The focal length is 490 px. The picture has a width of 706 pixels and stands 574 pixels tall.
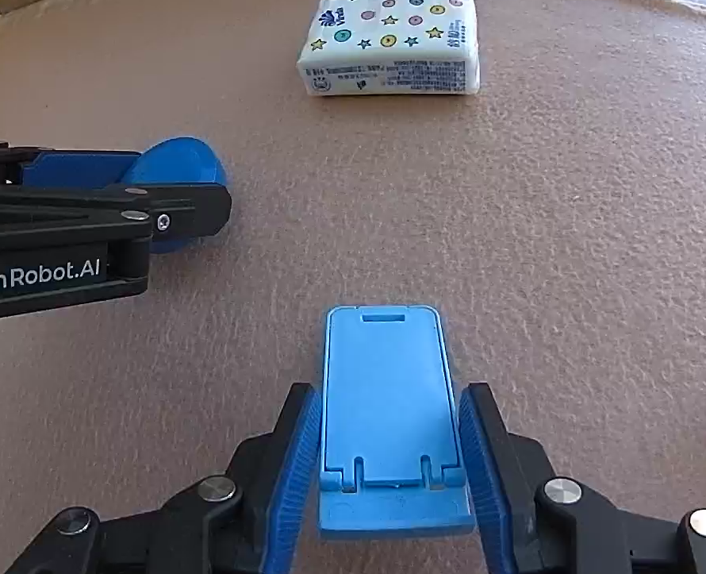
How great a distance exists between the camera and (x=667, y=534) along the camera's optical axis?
0.208 ft

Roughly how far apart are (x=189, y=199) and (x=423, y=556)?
0.135 m

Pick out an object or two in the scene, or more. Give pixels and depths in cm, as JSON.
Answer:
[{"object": "light-blue phone stand", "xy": [389, 411], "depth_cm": 12.2}]

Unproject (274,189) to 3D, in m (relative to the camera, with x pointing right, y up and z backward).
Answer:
(-0.033, 0.040, -0.197)

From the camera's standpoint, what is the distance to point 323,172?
19.6 cm

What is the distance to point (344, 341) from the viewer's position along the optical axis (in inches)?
5.50

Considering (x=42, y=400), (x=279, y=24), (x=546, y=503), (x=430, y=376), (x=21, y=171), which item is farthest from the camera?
(x=279, y=24)

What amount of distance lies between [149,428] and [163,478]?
0.064ft

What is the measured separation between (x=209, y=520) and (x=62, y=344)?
158 mm

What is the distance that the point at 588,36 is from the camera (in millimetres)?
205

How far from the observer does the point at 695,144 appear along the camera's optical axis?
16.8 cm

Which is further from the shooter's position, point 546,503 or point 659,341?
point 659,341

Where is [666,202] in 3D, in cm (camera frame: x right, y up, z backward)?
(12.1, 3.2, -16.0)

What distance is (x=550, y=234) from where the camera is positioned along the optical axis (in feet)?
0.542

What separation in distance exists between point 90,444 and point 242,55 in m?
0.209

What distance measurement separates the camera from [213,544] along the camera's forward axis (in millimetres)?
68

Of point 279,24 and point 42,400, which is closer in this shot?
point 42,400

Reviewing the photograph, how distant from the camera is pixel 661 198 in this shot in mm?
161
